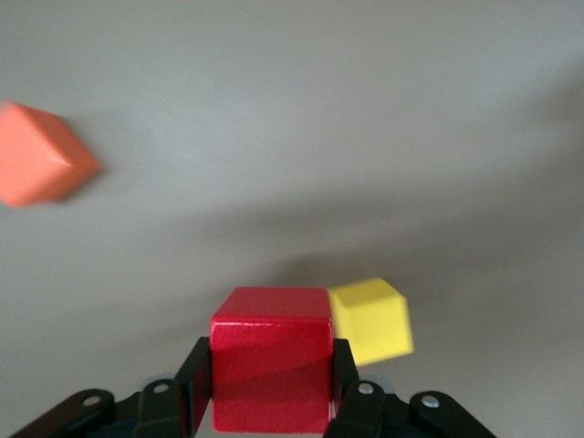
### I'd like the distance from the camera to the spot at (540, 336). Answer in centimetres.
35.0 cm

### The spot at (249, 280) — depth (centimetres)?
30.5 cm

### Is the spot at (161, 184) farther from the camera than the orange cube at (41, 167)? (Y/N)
Y

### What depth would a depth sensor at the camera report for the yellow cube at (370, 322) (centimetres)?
27.8 cm

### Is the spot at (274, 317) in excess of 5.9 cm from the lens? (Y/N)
Y

